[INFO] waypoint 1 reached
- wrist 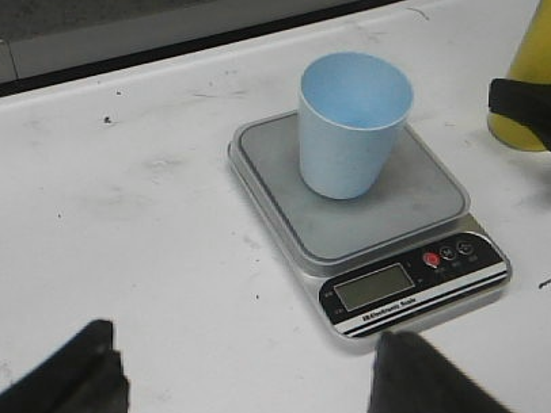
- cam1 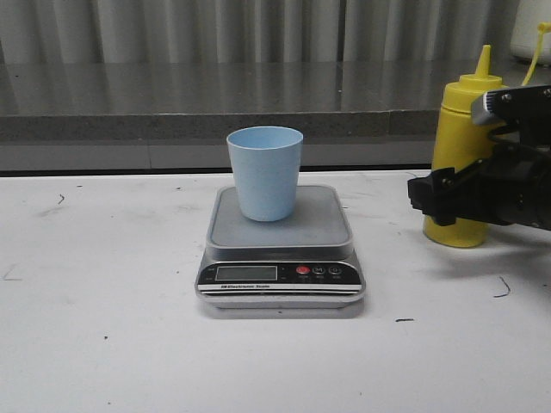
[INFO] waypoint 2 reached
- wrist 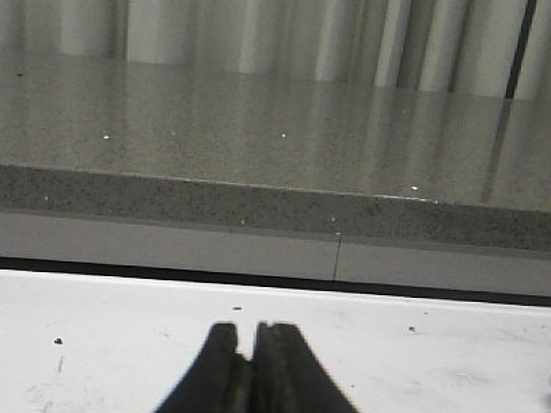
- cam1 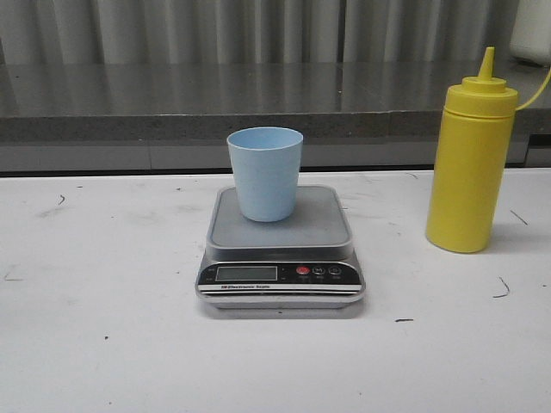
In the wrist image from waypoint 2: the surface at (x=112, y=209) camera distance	0.57 m
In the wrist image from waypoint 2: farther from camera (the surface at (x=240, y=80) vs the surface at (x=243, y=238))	the surface at (x=240, y=80)
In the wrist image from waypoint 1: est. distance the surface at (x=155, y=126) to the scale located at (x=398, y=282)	0.25 m
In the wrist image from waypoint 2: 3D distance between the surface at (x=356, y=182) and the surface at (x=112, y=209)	0.22 m
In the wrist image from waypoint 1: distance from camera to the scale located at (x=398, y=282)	0.46 m
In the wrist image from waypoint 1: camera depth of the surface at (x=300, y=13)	0.68 m
